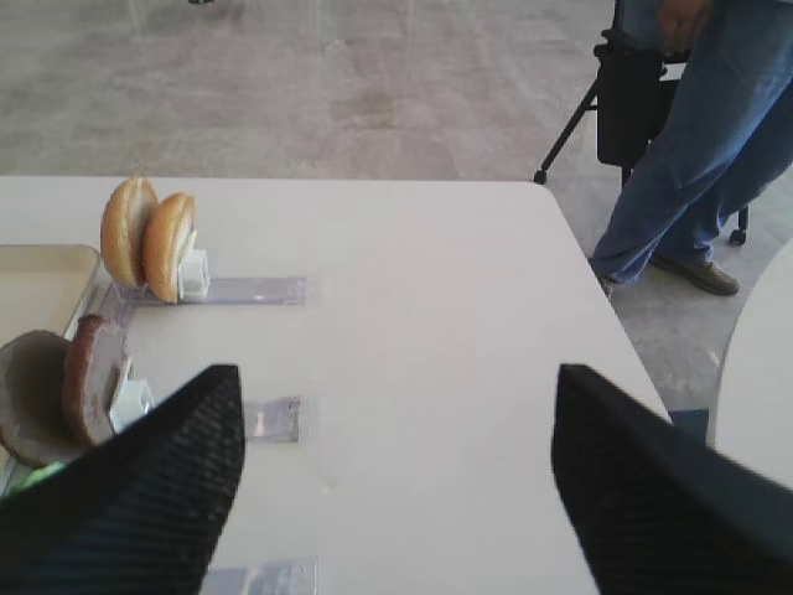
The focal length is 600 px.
* **side offset from the jaws to the meat patties at (74, 384):** 0.190 metres to the left
* **the meat patties at (74, 384) along-axis distance ahead of gripper:** 0.208 metres
